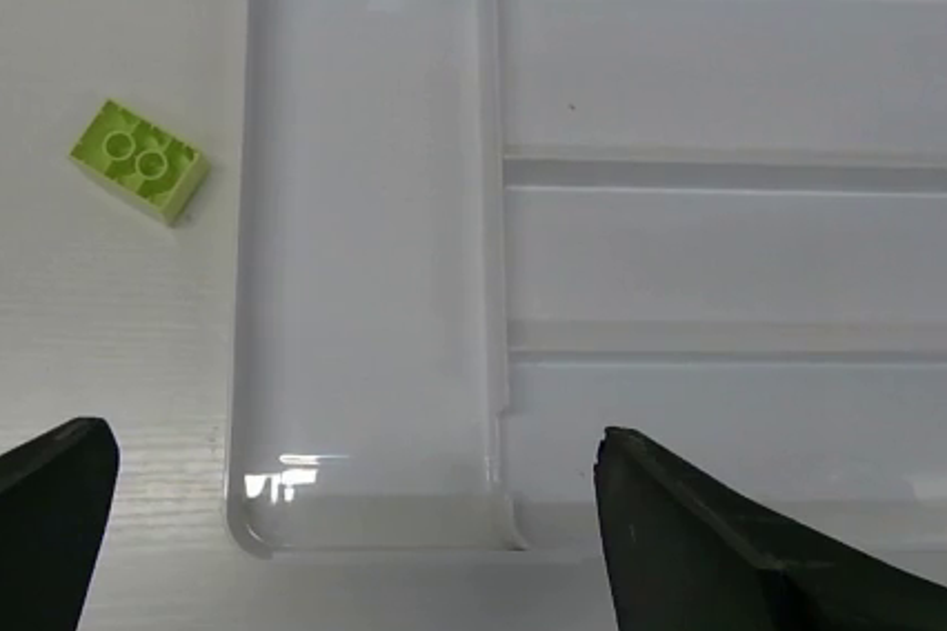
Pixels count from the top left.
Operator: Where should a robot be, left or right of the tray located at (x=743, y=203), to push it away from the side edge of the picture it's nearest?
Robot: right
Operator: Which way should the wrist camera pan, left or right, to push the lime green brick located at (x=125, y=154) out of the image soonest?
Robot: right
